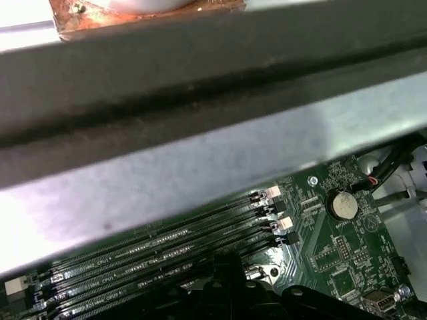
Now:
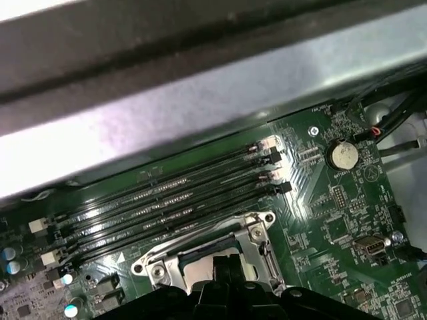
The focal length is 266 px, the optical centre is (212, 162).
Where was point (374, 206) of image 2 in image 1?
[377, 257]
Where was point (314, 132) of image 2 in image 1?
[313, 181]
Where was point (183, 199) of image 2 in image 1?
[184, 252]
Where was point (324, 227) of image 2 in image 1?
[331, 281]
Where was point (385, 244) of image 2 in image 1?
[395, 299]
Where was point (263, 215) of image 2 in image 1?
[268, 269]
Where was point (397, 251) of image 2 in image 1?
[406, 307]
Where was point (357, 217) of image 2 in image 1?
[362, 269]
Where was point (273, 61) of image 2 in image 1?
[393, 93]
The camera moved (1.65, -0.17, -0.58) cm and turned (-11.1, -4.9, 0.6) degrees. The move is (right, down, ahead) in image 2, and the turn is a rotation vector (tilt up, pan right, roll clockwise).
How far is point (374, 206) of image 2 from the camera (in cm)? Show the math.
Same point in image 1: (377, 257)
Lens distortion: small
Without the rotation = (377, 257) rotated by (11.1, 4.9, -0.6) degrees = (402, 204)
Disparity in x = 402 - 374 = 28 px
Pixels from centre = 402 - 212 = 190 px
Depth = (focal length * move right - pixels from centre * move ahead) / disparity = (266 * 1.65 - 190 * (-0.58)) / 28 = (438.9 - (-110.2)) / 28 = 549.1 / 28 = 19.6 cm
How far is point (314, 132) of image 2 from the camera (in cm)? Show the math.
Same point in image 1: (313, 181)
Lens distortion: small
Without the rotation = (313, 181) rotated by (11.1, 4.9, -0.6) degrees = (341, 128)
Disparity in x = 341 - 314 = 27 px
Pixels from centre = 341 - 212 = 129 px
Depth = (focal length * move right - pixels from centre * move ahead) / disparity = (266 * 1.65 - 129 * (-0.58)) / 27 = (438.9 - (-74.82)) / 27 = 513.72 / 27 = 19.0 cm
